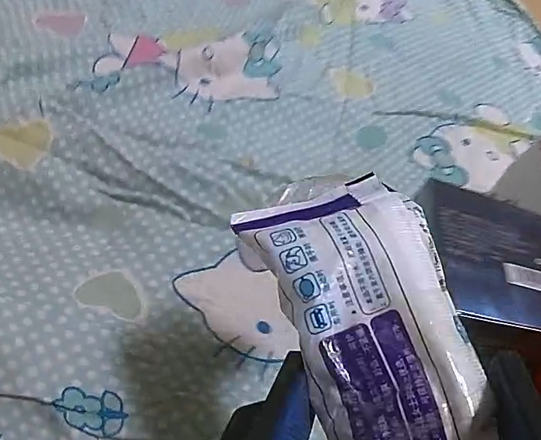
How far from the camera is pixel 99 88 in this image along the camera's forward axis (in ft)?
0.800

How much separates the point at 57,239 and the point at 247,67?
0.504ft

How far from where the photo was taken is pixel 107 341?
0.184 meters

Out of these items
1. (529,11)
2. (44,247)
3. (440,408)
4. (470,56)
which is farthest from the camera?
(529,11)

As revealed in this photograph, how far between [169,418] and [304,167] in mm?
152

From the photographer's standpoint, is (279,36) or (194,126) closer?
(194,126)

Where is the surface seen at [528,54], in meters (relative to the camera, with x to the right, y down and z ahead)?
(0.254, -0.176, 0.416)

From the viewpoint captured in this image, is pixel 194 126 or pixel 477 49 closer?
pixel 194 126

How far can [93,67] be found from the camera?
0.818 feet

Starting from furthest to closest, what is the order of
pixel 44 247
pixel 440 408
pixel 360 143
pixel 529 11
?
1. pixel 529 11
2. pixel 360 143
3. pixel 44 247
4. pixel 440 408

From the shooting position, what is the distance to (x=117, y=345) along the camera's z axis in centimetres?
18.5

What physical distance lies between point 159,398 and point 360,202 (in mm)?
113

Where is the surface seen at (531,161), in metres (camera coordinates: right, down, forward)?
(0.156, -0.037, 0.257)

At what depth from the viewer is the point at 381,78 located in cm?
32.6

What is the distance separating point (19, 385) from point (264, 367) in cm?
10.6

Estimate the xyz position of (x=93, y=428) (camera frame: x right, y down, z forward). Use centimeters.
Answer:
(-7.2, 7.6, 16.3)

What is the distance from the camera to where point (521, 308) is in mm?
179

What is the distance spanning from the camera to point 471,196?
210mm

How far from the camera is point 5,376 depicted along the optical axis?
16.1 cm

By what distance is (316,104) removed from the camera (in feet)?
0.960

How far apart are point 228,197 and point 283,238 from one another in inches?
4.72

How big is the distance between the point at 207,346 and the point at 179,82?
14.7cm

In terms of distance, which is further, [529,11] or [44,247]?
[529,11]
